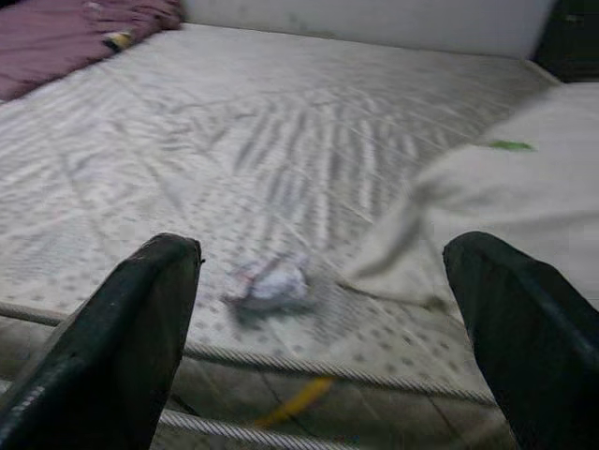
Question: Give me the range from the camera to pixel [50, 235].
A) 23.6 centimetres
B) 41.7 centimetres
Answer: B

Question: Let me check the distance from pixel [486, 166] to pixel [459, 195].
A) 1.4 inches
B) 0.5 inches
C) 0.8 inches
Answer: A

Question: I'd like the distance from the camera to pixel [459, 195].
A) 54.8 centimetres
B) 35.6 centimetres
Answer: B

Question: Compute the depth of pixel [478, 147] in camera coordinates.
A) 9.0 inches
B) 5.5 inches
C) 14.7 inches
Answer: C

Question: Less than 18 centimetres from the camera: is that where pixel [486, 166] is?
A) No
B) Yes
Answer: A

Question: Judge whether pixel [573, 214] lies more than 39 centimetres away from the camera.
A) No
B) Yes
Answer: A

